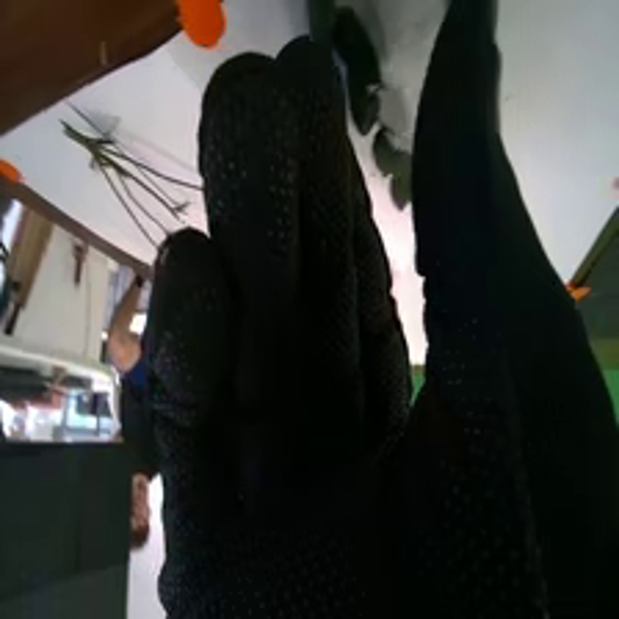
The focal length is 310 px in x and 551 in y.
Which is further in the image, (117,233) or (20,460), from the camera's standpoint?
(20,460)

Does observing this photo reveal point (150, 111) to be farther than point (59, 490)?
No

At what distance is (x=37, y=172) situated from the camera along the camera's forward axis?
16.8 cm

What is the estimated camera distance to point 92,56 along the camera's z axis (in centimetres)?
11.5

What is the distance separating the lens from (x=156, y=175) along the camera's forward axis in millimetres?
163

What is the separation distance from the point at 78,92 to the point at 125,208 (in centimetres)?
6.5

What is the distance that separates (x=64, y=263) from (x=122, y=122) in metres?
2.124

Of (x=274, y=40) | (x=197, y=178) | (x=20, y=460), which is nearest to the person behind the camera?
(x=274, y=40)

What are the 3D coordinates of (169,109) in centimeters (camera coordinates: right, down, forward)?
(-6.0, -4.7, 13.1)

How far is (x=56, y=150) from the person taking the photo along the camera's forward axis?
6.10 inches

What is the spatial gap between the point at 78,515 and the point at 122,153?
69.9 centimetres

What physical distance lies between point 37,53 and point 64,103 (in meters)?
0.018

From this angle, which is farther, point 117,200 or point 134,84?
point 117,200

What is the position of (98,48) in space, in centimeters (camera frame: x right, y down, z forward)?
(-7.8, -5.3, 11.3)

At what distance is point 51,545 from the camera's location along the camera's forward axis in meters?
0.608

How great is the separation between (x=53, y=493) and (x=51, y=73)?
2.293 ft

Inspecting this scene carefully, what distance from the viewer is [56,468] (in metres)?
0.630

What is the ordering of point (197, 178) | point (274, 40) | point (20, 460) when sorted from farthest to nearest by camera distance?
point (20, 460), point (197, 178), point (274, 40)

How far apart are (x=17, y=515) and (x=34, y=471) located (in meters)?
0.046

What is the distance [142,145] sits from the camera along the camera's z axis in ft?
0.483

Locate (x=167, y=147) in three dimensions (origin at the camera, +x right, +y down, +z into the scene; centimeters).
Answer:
(-6.9, -4.3, 14.8)

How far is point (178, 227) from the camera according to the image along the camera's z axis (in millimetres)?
200

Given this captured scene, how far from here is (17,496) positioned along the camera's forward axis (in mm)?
579
